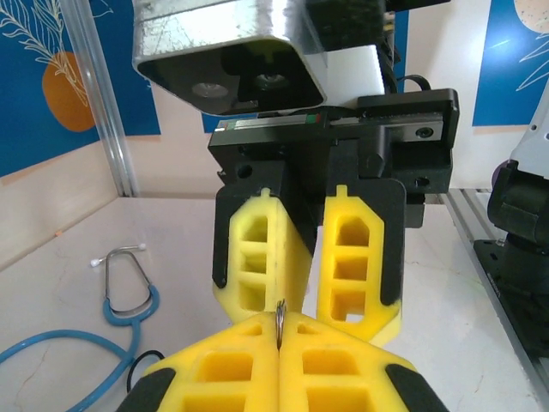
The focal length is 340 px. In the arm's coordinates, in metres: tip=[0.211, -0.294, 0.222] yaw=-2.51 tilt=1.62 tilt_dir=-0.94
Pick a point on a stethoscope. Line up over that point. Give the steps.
Stethoscope: at (132, 318)
Where the gripper would land: (280, 331)
Gap right in the picture: about -0.196 m
Gap up in the picture: about 0.242 m
Picture right, in the arm's axes = (cos(yaw), sin(yaw)) = (cos(-2.51), sin(-2.51)) = (-0.807, -0.590)
Picture up, in the arm's axes = (-sin(yaw), cos(yaw)) = (0.590, -0.807)
Move = gap right * picture right + gap up * picture up = -0.196 * (-0.807, -0.590) + 0.242 * (0.590, -0.807) = (0.301, -0.080) m
Goal = tip + move = (0.211, -0.294) + (0.301, -0.080) = (0.512, -0.374) m
Distance to move = sqrt(0.301^2 + (-0.080)^2) = 0.311 m
Lined up already (within 0.02 m)? 0.311 >= 0.02, so no
